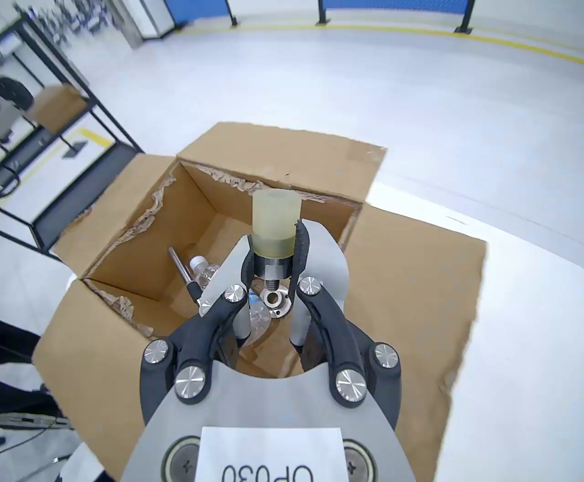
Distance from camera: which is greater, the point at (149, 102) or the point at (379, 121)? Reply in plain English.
Seen from the camera, of the point at (149, 102) and the point at (379, 121) the further one is the point at (149, 102).
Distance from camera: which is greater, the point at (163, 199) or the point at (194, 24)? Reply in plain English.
Seen from the camera, of the point at (163, 199) and the point at (194, 24) the further one is the point at (194, 24).
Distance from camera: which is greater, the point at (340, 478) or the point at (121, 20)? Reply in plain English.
Seen from the camera, of the point at (340, 478) and the point at (121, 20) the further one is the point at (121, 20).
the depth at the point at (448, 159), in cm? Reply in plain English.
The distance from the camera to the point at (448, 159) is 113 cm.
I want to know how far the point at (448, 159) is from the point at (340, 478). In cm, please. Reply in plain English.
Straight-line distance, the point at (448, 159) to the point at (340, 478): 151 cm.
